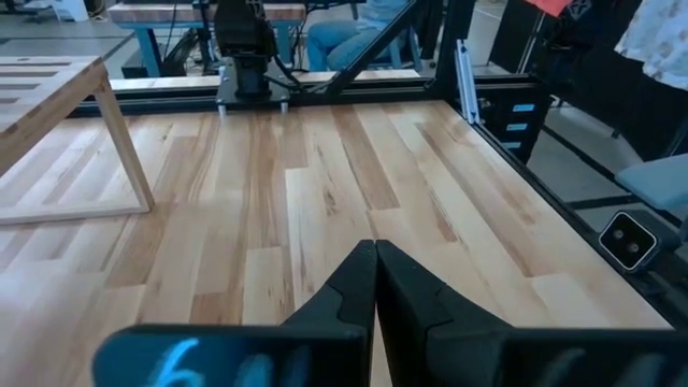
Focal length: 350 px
Question: What is the depth value of the point at 30,97?
Answer: 23.4 centimetres.

Question: Is the point at 631,204 nearer to the camera than the point at 29,318, or the other way round?
Answer: The point at 29,318.

Question: how far away is the point at 100,77 from the camera in this shot
Answer: 30.8 centimetres.

Question: I'm wondering how far the point at 138,140 is from the point at 598,159.
Answer: 249.1 centimetres.

